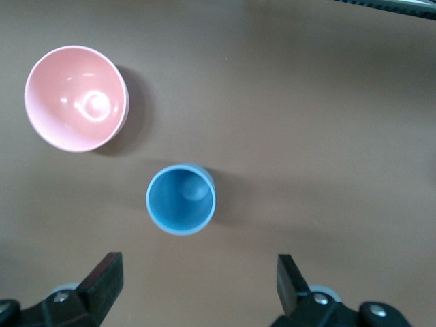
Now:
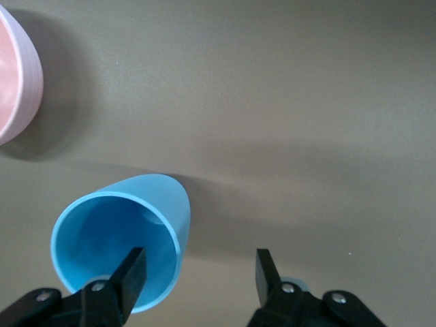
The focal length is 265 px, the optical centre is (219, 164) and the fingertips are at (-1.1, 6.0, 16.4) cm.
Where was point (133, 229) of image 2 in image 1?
[179, 198]
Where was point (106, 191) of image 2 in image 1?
[177, 165]
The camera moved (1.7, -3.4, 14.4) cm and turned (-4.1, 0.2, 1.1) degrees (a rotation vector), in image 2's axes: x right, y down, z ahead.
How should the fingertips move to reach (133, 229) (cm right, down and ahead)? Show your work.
Same point in image 1: (179, 198)
Lens distortion: small
Without the rotation = (179, 198) rotated by (4.1, -0.2, -1.1) degrees = (179, 180)
Parallax in y = 180 - 229 = -49 px
Pixels from centre = 180 - 164 = 16 px
Depth = (focal length × move down - pixels from centre × move ahead) / parallax = (265 × (-3.4) - 16 × 14.4) / (-49) = (-901 - 230.4) / (-49) = -1131.4 / (-49) = 23.1 cm
Right of the camera = (x - centre x) × depth / focal length = (133 - 219) × 23.1 / 265 = -7.5 cm
Down from the camera = (y - centre y) × depth / focal length = (229 - 164) × 23.1 / 265 = 5.7 cm
Offset = (right, down, depth) - fingertips = (-7.5, 5.7, 23.1) - (-1.1, 6.0, 16.4) = (-6.4, -0.3, 6.7) cm
If I closed now, would that point be between the fingertips? no
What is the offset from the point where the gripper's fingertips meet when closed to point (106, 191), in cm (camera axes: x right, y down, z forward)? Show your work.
Same point in image 1: (177, 165)
Lens distortion: small
Without the rotation = (177, 165) rotated by (4.1, -0.2, -1.1) degrees = (176, 147)
Parallax in x = 176 - 106 = 70 px
Pixels from centre = 176 - 219 = -43 px
Depth = (focal length × move right - pixels from centre × move ahead) / parallax = (265 × 1.7 - (-43) × 14.4) / 70 = (450.5 - (-619.2)) / 70 = 1069.7 / 70 = 15.3 cm
Right of the camera = (x - centre x) × depth / focal length = (106 - 219) × 15.3 / 265 = -6.5 cm
Down from the camera = (y - centre y) × depth / focal length = (191 - 164) × 15.3 / 265 = 1.6 cm
Offset = (right, down, depth) - fingertips = (-6.5, 1.6, 15.3) - (-1.1, 6.0, 16.4) = (-5.4, -4.4, -1.1) cm
If I closed now, would that point be between the fingertips? no
